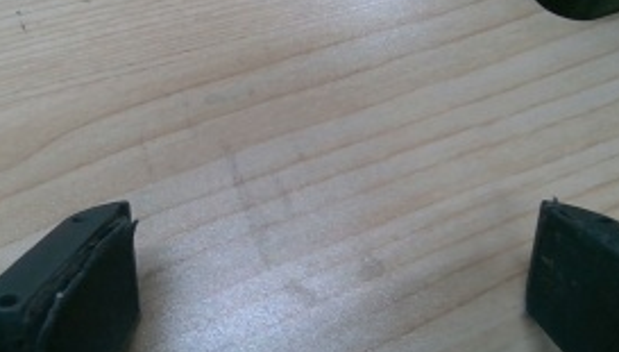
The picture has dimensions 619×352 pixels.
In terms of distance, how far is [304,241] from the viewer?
0.11 meters

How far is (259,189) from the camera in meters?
0.12

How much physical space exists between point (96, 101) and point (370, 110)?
7.0 centimetres

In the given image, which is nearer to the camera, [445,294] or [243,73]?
[445,294]

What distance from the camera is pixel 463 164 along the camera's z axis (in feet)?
0.40

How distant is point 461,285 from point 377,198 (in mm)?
26

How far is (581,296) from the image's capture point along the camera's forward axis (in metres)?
0.08

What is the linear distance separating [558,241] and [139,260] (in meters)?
0.08

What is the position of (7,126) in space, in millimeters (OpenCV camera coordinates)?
(-75, -13, 119)

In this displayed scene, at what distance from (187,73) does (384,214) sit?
2.49 inches

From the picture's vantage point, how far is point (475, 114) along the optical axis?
5.09 inches

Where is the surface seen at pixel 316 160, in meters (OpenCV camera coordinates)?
(0.001, -0.004, 0.120)

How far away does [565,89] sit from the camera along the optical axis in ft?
0.44

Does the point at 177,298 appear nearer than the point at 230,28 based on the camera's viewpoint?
Yes

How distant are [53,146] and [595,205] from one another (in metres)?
0.13

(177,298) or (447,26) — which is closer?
(177,298)

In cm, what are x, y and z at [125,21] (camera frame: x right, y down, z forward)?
(-5.2, -4.3, 13.8)

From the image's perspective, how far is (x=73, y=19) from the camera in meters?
0.14

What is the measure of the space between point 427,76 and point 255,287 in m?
0.07

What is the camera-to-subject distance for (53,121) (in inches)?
4.73

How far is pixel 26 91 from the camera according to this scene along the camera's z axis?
12.4 cm
